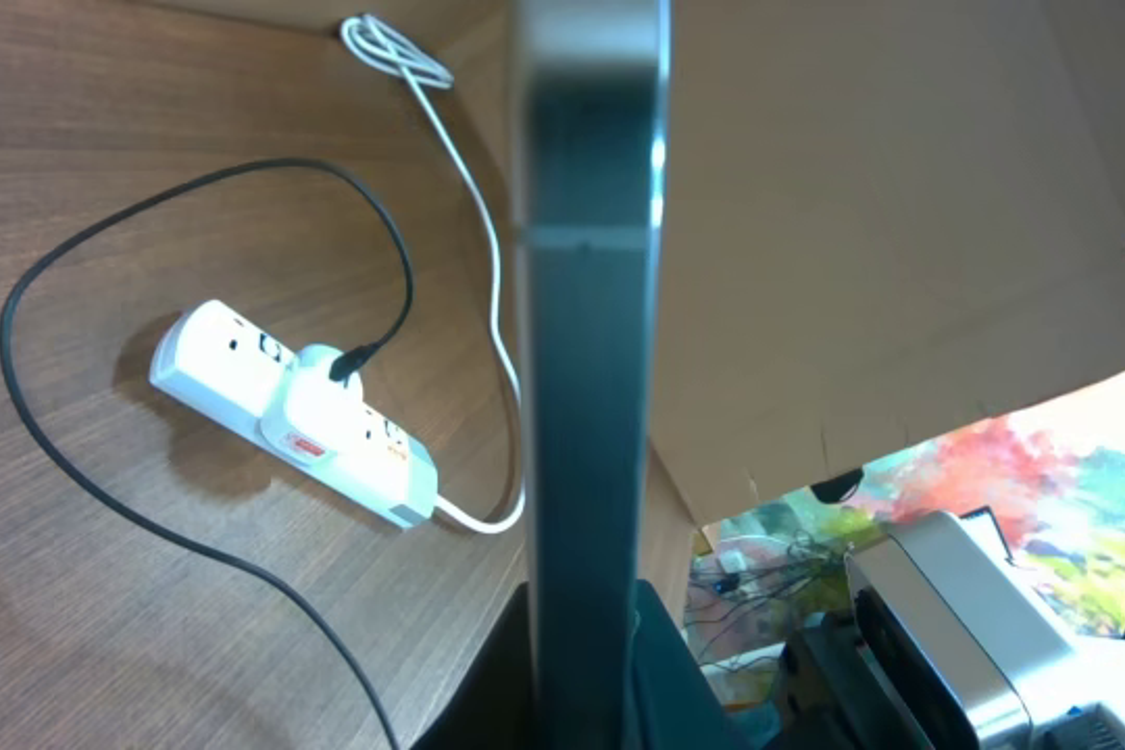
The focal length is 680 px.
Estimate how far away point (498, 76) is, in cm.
87.7
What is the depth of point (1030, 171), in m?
0.782
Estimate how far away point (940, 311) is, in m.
0.857
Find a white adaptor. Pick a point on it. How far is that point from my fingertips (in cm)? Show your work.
Where the fingertips would meet: pixel (581, 616), depth ~ 9.5 cm
White adaptor: pixel (257, 386), depth ~ 39.1 cm
Forward = object depth - fingertip depth = 39.1 - 9.5 = 29.6 cm
Right of the fingertips ~ -19.2 cm
Down from the fingertips ~ -2.8 cm
Distance = sqrt(forward**2 + right**2 + down**2) = sqrt(29.6**2 + (-19.2)**2 + (-2.8)**2) = 35.4 cm
